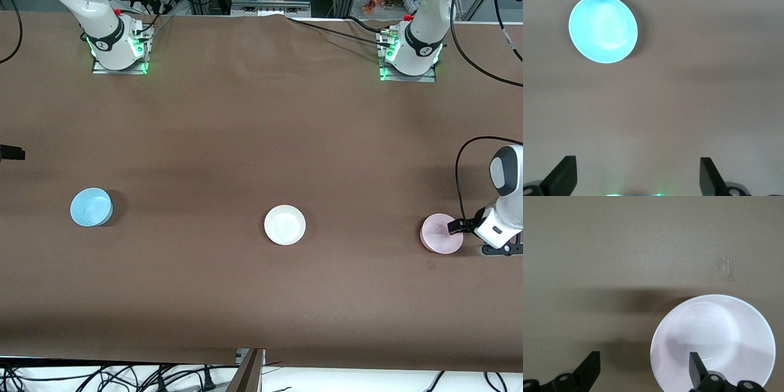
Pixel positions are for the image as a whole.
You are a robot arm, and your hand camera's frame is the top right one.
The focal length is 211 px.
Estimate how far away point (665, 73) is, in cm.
45.2
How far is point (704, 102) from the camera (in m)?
0.486
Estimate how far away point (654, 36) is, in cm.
41.6
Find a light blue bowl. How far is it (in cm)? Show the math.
Position in the image: (603, 28)
Edges: (568, 28), (637, 28)
Size in the image = 637 - 568 = 69 px
Physical size ~ 12.1 cm
Distance = focal length * physical size / size in the image = 211 * 12.1 / 69 = 37.0 cm
